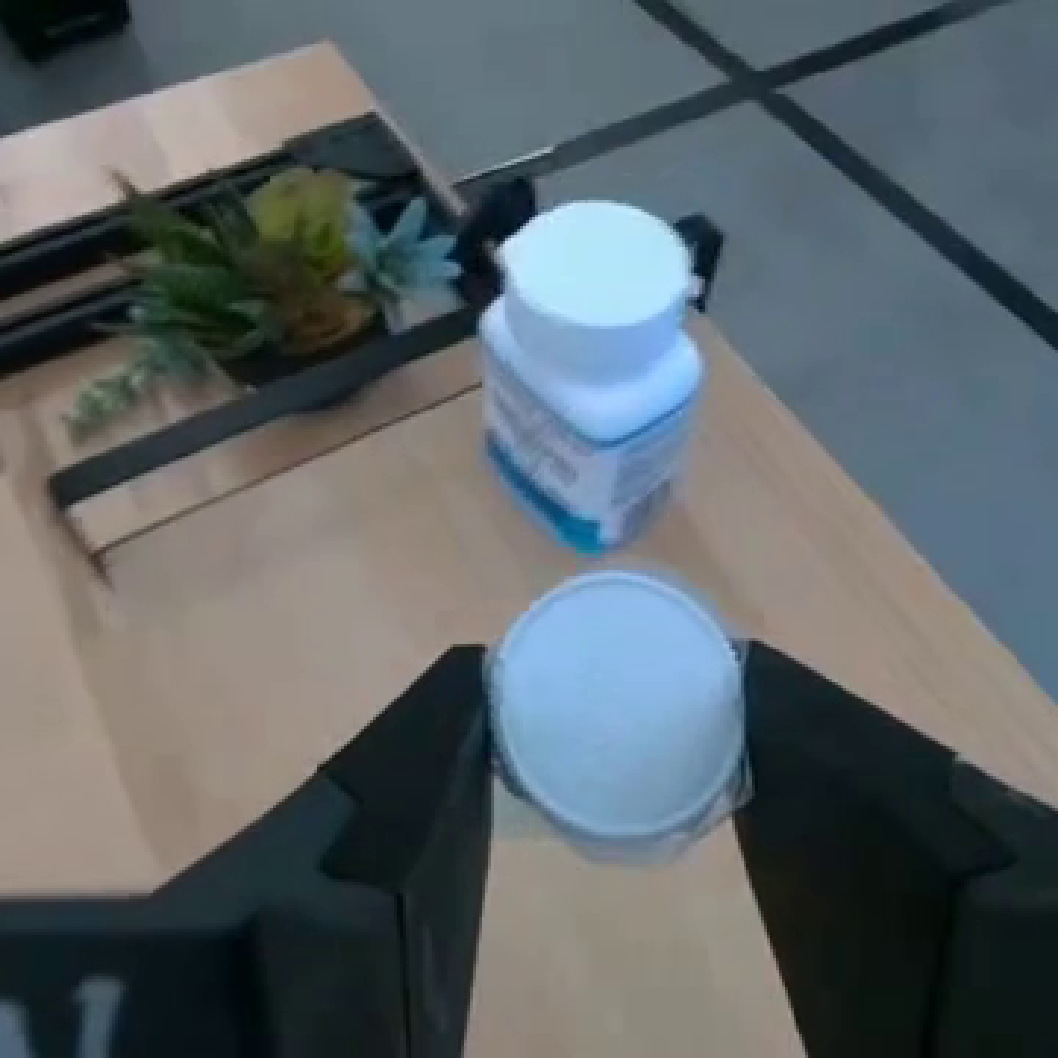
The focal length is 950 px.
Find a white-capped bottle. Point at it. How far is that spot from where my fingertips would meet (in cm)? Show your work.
Where the fingertips would meet: at (618, 682), depth ≈ 10.9 cm
White-capped bottle: at (612, 706), depth ≈ 9.0 cm
Ahead = object depth - fingertip depth = 9.0 - 10.9 = -1.9 cm
Right of the fingertips ≈ -0.2 cm
Down from the fingertips ≈ -0.1 cm
Total distance = √(ahead² + right² + down²) = √((-1.9)² + (-0.2)² + (-0.1)²) = 1.9 cm
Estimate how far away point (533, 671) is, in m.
0.092
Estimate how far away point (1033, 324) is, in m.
1.698
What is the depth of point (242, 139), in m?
0.577
